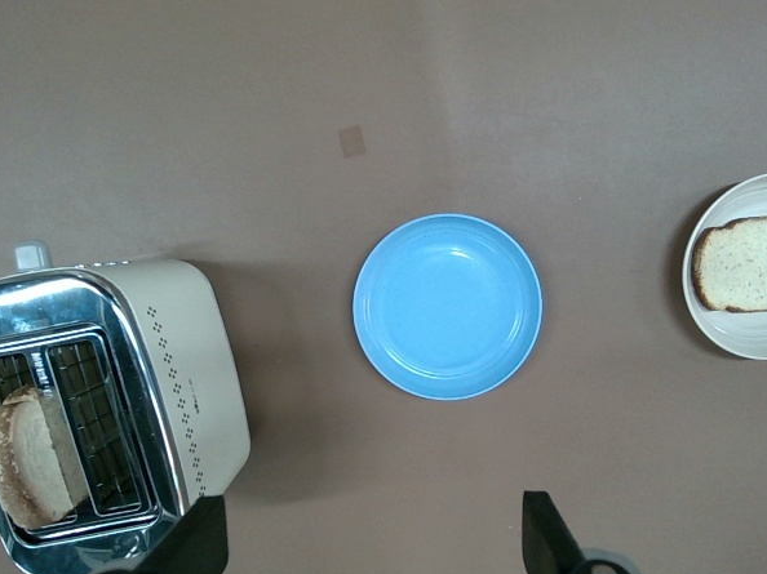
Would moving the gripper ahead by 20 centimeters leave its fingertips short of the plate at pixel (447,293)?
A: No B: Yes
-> B
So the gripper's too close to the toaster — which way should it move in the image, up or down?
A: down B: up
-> A
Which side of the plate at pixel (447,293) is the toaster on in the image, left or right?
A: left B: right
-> A
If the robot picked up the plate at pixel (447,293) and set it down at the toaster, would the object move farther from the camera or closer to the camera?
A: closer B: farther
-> A
